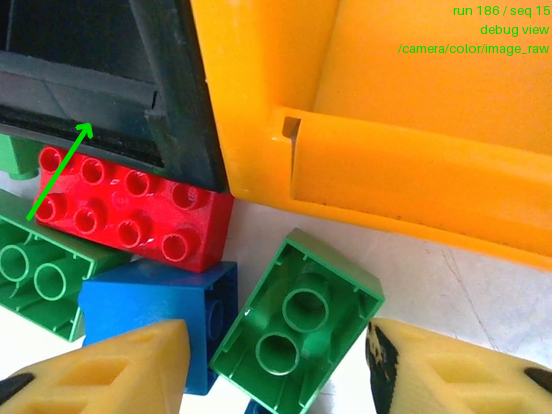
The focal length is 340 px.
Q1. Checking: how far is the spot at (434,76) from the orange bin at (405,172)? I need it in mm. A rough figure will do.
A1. 52

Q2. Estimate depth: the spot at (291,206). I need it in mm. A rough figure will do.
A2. 76

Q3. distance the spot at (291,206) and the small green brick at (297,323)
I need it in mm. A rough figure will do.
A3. 39

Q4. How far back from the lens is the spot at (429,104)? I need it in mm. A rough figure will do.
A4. 99

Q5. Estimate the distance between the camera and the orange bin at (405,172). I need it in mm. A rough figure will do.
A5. 63

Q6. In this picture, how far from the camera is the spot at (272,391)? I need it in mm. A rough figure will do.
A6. 103

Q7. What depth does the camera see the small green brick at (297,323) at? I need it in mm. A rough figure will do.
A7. 97

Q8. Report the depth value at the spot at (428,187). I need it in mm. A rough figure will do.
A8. 64

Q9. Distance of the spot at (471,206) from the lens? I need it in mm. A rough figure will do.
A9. 64

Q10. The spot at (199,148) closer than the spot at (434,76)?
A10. Yep.

